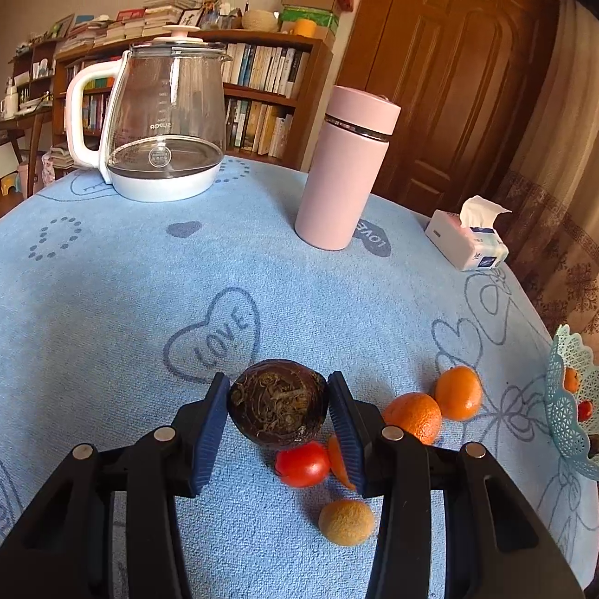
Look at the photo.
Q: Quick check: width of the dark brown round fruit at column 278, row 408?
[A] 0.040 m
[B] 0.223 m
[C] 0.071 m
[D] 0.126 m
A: A
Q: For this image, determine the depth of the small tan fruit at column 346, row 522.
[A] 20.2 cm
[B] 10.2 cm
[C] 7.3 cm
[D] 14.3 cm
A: B
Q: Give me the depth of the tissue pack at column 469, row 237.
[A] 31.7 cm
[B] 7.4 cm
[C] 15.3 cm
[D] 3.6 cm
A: A
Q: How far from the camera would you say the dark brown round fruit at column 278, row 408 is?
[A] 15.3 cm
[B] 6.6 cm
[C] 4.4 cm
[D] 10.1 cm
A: D
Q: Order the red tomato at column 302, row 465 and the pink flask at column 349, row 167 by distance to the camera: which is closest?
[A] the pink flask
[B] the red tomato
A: B
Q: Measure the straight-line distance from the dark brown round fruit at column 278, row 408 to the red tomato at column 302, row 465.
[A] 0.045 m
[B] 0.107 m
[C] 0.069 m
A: A
